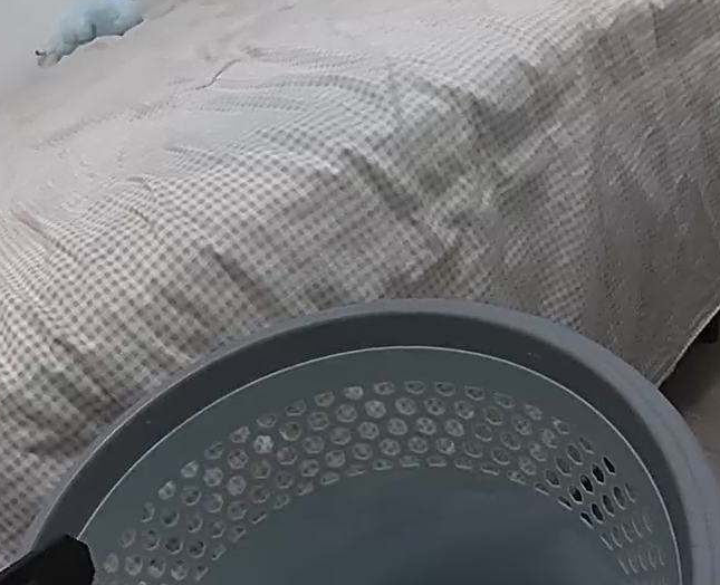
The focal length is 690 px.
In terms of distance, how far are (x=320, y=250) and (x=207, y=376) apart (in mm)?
113

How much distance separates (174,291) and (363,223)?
0.114 m

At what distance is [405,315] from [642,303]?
14.75 inches

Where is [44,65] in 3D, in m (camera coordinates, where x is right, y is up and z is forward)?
(-0.803, 0.586, 1.524)

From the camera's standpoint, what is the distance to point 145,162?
0.438 m

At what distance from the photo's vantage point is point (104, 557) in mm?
271

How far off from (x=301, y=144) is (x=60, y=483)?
0.229 m

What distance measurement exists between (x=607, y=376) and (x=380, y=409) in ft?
0.407

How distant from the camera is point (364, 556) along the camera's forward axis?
353mm

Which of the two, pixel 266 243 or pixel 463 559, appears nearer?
pixel 463 559

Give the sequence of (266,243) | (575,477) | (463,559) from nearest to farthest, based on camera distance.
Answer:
(575,477) < (463,559) < (266,243)

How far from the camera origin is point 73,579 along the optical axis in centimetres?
14.4

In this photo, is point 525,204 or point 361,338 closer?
point 361,338

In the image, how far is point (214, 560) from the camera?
0.319m

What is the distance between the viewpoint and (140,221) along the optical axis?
1.235 feet

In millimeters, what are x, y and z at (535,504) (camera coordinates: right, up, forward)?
(79, -96, 294)

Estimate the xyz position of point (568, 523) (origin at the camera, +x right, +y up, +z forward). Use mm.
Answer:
(91, -101, 279)

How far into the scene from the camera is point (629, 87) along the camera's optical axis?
50.0 centimetres

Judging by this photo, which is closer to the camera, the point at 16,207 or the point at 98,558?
the point at 98,558

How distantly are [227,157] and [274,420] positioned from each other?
0.541 feet

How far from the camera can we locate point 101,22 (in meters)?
1.437

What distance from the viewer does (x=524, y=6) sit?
0.484 meters

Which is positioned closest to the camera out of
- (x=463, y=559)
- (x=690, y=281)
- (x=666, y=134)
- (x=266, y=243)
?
(x=463, y=559)
